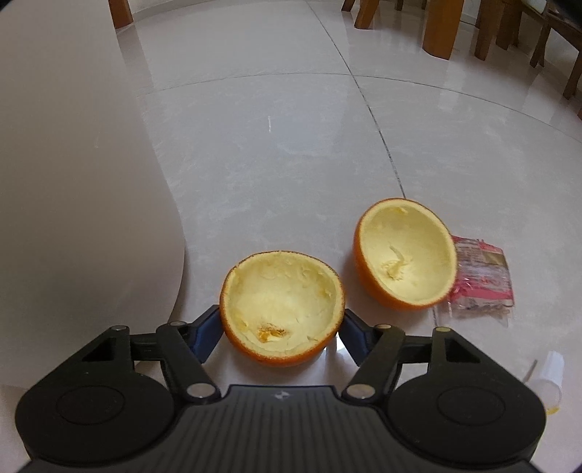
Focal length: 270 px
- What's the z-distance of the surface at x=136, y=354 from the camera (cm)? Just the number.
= 8.0
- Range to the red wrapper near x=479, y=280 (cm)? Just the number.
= 15.7
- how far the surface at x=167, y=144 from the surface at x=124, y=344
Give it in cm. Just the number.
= 26.2
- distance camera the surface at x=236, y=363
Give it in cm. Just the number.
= 15.9
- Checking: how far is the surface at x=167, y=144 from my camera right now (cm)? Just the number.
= 27.4
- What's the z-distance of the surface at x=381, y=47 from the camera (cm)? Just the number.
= 44.9
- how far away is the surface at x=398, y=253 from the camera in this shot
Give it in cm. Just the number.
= 16.4
